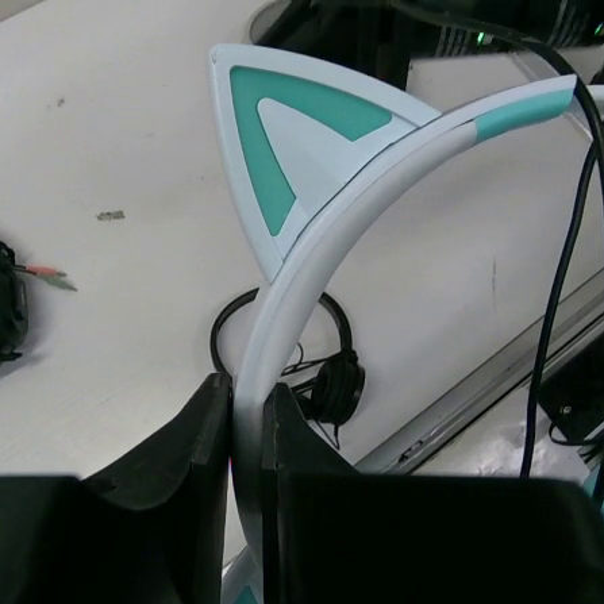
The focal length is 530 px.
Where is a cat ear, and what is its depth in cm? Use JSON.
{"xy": [302, 120], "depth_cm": 11.4}
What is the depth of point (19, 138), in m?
0.627
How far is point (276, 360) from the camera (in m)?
0.123
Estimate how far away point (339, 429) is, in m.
0.566
